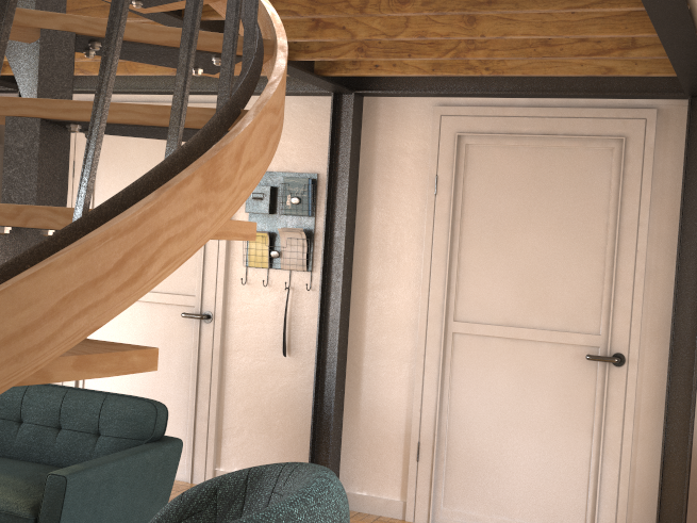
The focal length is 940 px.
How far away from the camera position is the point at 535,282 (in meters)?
4.94

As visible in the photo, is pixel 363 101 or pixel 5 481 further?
pixel 363 101

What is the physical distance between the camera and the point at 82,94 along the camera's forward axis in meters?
6.18

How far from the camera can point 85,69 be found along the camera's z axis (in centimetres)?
552

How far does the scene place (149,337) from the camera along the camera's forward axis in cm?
595

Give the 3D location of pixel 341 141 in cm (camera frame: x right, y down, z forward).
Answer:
(-4, -68, 533)

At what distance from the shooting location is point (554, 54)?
4.00 metres

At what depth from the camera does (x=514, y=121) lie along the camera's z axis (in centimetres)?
497

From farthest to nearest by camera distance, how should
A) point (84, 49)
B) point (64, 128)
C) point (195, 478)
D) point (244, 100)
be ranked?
point (195, 478)
point (84, 49)
point (64, 128)
point (244, 100)

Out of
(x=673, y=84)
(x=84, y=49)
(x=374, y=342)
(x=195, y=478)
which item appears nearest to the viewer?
(x=84, y=49)

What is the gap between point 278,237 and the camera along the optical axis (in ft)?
18.3

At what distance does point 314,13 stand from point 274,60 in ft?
4.41

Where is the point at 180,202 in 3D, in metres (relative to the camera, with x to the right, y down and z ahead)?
(-0.28, -0.10, 1.63)

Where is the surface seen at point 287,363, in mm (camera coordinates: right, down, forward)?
(-353, 600, 5559)

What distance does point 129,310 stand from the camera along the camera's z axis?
19.7 feet

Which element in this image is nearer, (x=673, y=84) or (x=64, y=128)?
(x=64, y=128)

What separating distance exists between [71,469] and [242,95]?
2.25 m

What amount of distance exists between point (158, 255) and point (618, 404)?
365 centimetres

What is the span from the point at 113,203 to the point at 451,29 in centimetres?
249

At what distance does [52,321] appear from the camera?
1.42m

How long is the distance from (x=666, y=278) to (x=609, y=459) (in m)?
0.97

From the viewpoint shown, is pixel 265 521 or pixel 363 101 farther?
pixel 363 101

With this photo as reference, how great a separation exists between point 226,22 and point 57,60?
516 millimetres
